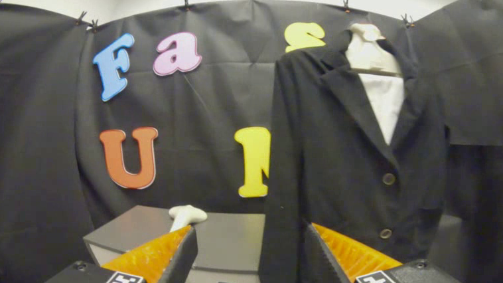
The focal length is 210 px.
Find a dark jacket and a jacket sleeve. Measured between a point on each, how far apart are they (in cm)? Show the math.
Dark jacket: pixel (358, 186), depth ≈ 33.6 cm
Jacket sleeve: pixel (282, 229), depth ≈ 32.7 cm
Gap in the image plane ≈ 15.7 cm
Depth gap = 33.6 - 32.7 = 0.9 cm
Distance = sqrt(gap in the image plane^2 + depth gap^2) = sqrt(15.7^2 + 0.9^2) = 15.7 cm
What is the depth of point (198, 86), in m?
0.798
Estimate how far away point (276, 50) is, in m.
0.794
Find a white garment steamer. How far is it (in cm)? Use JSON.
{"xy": [187, 214], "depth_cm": 52.8}
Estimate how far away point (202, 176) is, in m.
0.815
